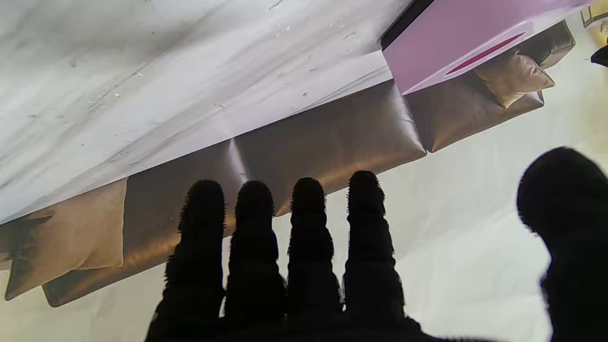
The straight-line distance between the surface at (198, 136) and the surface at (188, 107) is 126 mm.
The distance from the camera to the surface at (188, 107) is 290 mm.
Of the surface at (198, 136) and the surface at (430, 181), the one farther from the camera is the surface at (430, 181).
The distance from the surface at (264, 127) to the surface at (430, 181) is 388 mm.
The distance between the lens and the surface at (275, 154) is 529 mm.
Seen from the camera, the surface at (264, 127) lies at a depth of 533 mm.
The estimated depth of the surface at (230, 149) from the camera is 515 mm.
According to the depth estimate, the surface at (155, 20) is 151 mm from the camera.
